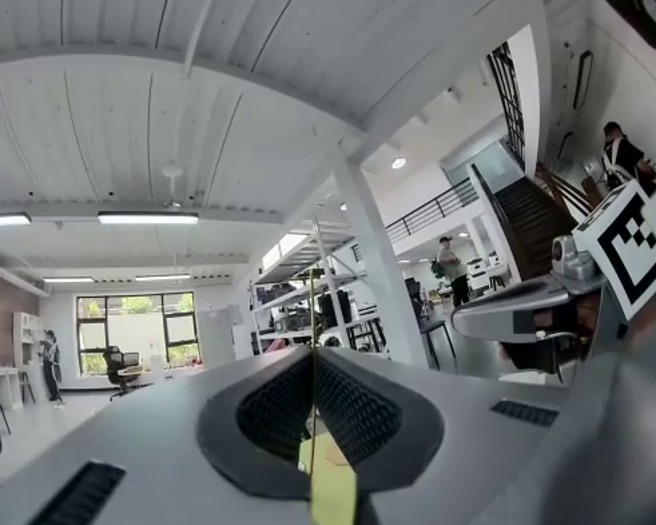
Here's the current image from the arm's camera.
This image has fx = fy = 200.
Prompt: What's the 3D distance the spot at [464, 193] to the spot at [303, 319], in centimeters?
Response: 724.9 cm

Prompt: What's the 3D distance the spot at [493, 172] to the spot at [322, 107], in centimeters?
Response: 845.9 cm

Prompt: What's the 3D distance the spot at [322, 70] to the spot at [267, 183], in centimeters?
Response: 155.6 cm

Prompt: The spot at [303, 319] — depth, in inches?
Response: 90.3 in

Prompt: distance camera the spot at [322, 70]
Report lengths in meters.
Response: 1.230 m

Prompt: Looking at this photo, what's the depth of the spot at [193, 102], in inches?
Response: 44.8 in

